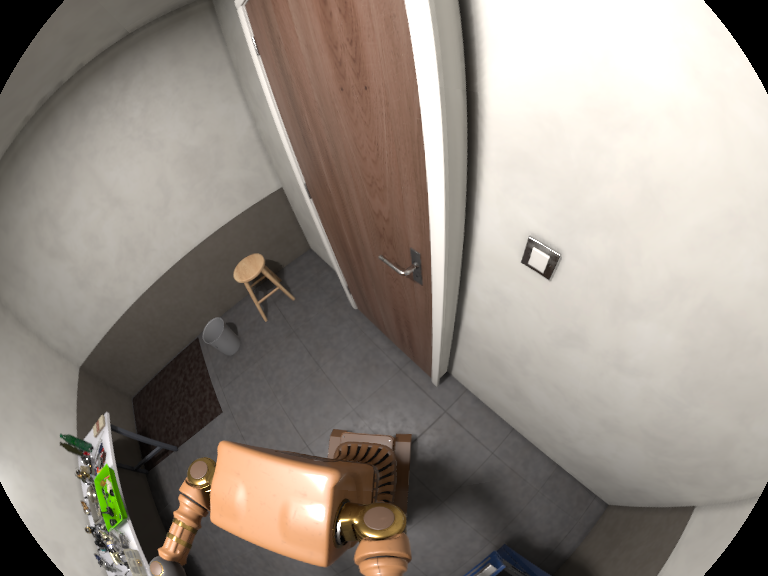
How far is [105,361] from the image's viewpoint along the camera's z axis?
1.352m

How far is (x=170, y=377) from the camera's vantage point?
181.0 centimetres

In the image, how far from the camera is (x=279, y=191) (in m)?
1.966

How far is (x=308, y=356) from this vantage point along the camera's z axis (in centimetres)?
179.3

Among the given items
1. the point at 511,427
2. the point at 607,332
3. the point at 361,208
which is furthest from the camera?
the point at 511,427

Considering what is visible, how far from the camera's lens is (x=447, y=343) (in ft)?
3.899

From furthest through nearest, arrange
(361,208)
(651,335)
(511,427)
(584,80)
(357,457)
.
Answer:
(511,427), (357,457), (361,208), (651,335), (584,80)

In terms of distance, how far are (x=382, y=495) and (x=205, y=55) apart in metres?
2.740

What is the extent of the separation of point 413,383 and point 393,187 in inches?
50.28

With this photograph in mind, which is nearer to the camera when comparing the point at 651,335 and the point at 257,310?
the point at 651,335

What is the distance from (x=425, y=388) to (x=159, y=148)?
2.413m

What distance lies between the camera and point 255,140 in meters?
1.578

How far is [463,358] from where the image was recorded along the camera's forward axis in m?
1.241

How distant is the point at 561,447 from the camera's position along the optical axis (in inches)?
35.93

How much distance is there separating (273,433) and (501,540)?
5.207ft

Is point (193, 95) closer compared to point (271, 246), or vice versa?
point (193, 95)

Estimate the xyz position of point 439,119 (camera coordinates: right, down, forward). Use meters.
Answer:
(0.094, -0.285, 0.367)

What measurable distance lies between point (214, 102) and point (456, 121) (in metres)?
1.792

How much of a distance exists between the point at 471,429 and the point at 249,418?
4.943 ft

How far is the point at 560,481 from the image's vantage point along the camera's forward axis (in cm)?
96.9

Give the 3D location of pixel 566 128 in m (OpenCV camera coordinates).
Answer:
(0.303, -0.265, 0.297)

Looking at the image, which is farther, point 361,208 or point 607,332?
point 361,208

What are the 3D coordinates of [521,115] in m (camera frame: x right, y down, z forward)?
(0.246, -0.309, 0.347)
